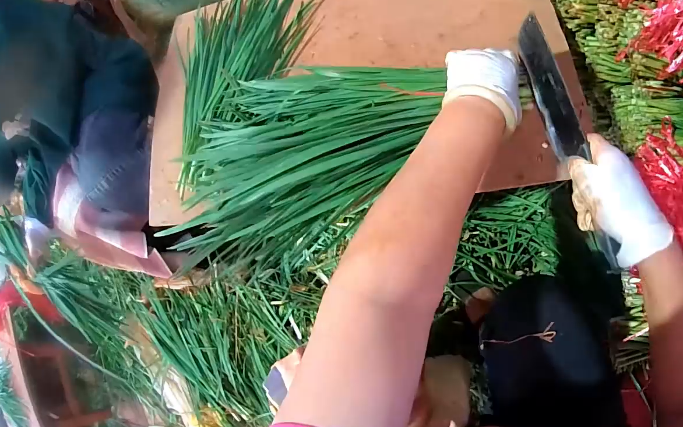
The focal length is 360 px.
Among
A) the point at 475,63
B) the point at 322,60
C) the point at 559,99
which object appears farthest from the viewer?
the point at 322,60

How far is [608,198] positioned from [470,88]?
6.44 inches

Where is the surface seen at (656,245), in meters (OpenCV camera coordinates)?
(0.246, 0.035, 0.203)

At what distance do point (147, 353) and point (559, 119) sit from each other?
102.7 cm

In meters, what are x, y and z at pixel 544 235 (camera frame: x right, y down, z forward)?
(0.378, 0.050, 0.599)

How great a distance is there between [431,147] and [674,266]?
231 mm

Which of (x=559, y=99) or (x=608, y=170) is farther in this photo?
(x=559, y=99)

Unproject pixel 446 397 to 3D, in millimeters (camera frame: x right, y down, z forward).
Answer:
(137, 274, 459)

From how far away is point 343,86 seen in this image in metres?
0.377

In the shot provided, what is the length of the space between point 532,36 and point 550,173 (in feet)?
0.583

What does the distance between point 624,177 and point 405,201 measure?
191 millimetres

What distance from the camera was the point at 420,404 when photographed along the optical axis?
17.02 inches

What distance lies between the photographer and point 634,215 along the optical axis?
0.219m

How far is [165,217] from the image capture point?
0.491m

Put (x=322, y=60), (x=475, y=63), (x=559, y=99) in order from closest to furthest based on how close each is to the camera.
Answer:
1. (x=559, y=99)
2. (x=475, y=63)
3. (x=322, y=60)

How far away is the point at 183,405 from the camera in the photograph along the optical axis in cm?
80.4

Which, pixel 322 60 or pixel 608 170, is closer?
pixel 608 170

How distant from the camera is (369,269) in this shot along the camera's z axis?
227 mm

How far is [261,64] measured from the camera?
49.2 centimetres

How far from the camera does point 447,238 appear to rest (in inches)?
10.17

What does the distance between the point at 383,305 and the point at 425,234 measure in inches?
2.30

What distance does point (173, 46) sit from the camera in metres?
0.550
